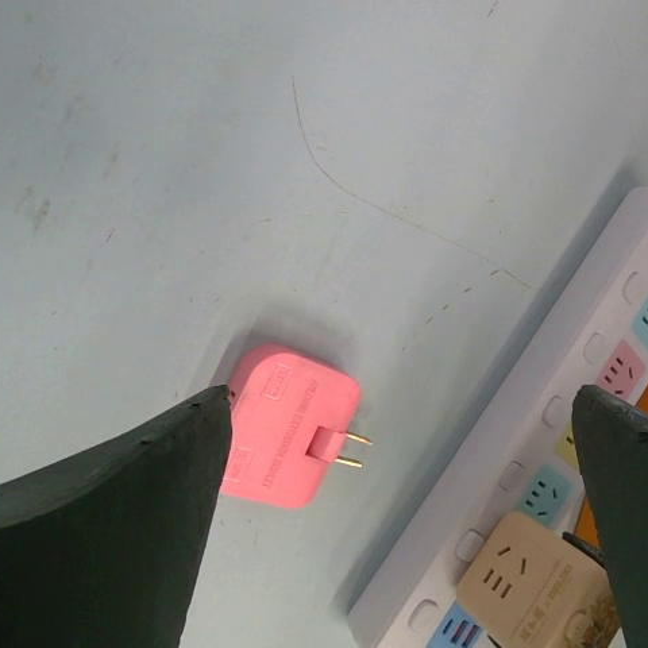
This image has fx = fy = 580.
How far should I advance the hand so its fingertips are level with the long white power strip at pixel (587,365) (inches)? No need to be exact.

4

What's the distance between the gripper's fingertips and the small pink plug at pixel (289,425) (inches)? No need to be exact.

4

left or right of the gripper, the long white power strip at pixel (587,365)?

right

